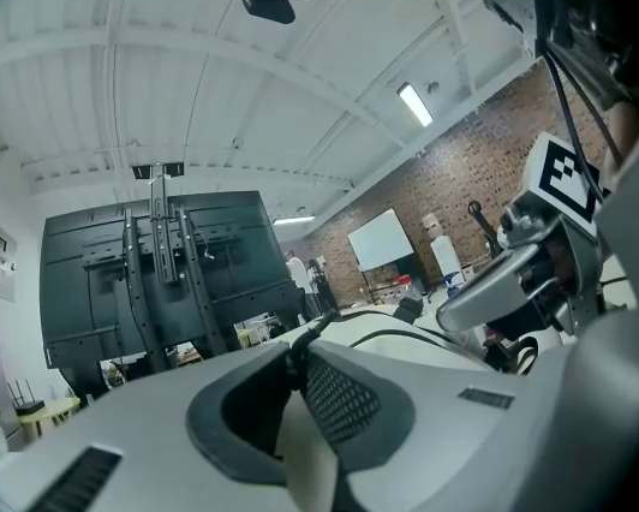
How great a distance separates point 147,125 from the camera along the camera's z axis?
1.056 metres

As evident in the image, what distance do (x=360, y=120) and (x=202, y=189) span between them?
8.898ft

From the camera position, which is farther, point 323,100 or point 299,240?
point 299,240

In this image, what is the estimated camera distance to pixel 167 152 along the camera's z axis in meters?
1.473

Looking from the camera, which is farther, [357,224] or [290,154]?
[357,224]

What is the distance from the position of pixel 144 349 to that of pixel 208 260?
17.40 inches

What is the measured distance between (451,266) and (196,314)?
3629 millimetres

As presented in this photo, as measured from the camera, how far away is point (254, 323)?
9.918ft

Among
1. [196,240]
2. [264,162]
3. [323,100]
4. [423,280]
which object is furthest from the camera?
[423,280]

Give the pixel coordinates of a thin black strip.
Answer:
[318,327]

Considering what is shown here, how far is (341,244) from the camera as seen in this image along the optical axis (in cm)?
492.6

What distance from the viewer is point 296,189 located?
3.692 meters

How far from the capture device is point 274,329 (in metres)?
2.763

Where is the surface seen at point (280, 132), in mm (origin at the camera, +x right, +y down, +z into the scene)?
(-480, -1632, 2073)

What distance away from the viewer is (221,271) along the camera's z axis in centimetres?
73.3

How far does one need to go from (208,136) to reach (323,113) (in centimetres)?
149.5

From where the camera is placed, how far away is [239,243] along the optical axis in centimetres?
83.9

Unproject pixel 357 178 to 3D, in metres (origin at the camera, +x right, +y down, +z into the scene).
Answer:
(0.979, -1.935, 4.349)
